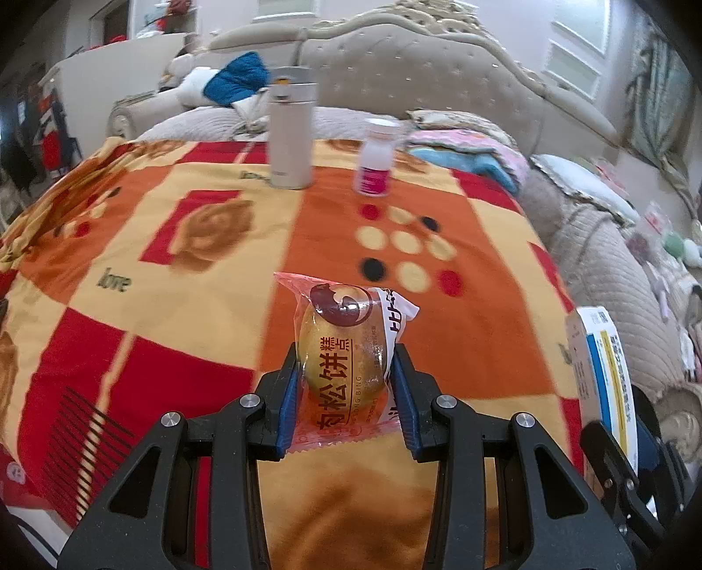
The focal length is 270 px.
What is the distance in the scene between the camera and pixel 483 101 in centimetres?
108.9

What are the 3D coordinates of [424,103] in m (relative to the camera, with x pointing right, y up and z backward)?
(0.419, 1.000, -1.188)

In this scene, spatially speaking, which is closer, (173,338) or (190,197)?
(173,338)

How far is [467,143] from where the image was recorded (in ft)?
2.703

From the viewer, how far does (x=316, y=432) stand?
0.097m

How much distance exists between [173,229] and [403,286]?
28.0 cm

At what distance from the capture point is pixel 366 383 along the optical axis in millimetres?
98

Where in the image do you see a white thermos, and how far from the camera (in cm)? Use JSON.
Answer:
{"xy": [292, 132], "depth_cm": 30.1}

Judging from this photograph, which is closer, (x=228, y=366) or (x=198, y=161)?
(x=228, y=366)

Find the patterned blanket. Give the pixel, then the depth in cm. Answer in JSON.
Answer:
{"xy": [176, 263], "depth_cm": 24.4}

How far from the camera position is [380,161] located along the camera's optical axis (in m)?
0.332

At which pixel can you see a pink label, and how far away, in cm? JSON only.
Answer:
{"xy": [374, 183], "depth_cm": 35.1}

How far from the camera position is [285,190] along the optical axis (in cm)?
35.2

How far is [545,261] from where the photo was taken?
0.323 m

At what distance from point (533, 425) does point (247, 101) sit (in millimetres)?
1566

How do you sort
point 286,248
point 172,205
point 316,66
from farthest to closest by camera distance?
point 316,66 → point 172,205 → point 286,248

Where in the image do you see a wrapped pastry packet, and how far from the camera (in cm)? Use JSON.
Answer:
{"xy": [347, 333], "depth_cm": 10.2}

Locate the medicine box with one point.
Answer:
[608,373]

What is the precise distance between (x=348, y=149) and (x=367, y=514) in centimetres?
54.3

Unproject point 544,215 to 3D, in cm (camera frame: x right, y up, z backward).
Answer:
(83.4, 30.4, -89.8)

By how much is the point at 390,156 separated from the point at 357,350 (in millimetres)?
313

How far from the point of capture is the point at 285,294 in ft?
0.763
